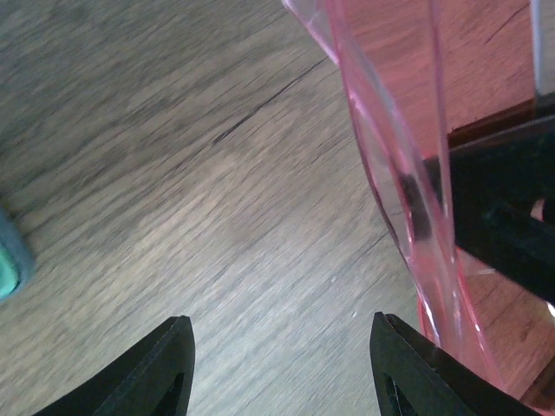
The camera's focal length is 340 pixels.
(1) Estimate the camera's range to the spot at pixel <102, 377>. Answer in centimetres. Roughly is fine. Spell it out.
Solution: Six centimetres
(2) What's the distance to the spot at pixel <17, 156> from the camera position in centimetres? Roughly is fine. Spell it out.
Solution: Fourteen centimetres
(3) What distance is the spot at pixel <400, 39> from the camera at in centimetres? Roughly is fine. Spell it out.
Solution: Twenty centimetres
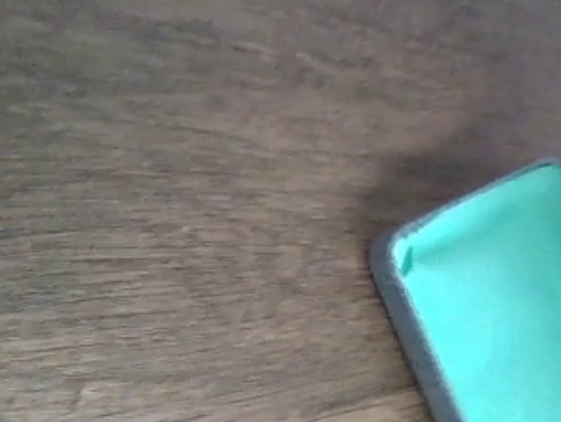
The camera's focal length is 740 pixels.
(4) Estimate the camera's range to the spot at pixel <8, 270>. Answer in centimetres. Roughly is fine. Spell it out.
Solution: Sixteen centimetres
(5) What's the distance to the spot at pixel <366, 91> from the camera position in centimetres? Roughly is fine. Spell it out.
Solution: Twenty-one centimetres
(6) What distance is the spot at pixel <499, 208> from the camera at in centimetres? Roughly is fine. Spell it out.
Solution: Twenty-one centimetres
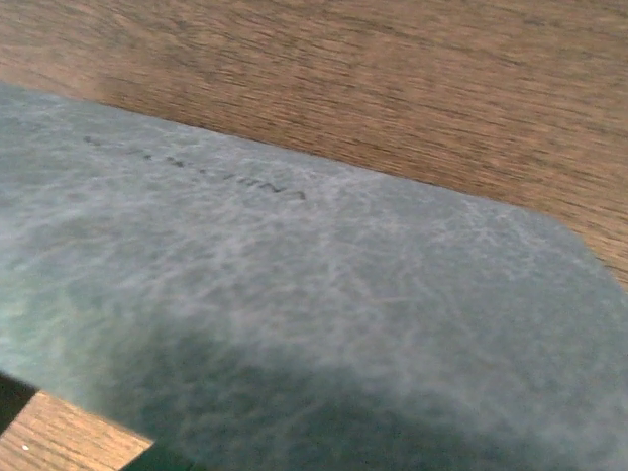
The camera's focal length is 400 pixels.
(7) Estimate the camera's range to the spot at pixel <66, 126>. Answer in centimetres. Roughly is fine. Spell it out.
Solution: Nine centimetres
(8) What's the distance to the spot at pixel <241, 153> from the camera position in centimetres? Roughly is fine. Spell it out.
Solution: Nine centimetres
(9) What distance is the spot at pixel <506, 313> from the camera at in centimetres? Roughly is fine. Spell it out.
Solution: Five centimetres
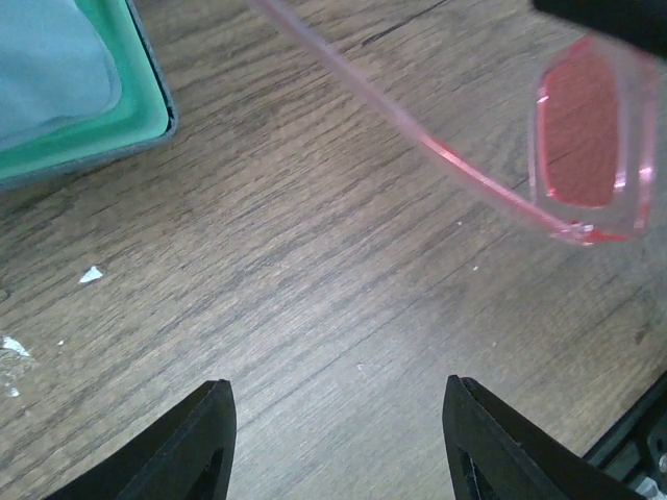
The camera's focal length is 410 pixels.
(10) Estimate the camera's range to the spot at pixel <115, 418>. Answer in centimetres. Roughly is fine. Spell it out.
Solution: Seventeen centimetres
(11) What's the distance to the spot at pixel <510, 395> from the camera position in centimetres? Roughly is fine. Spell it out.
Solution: Twenty-five centimetres
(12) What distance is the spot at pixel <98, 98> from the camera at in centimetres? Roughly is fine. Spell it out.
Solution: Fifteen centimetres
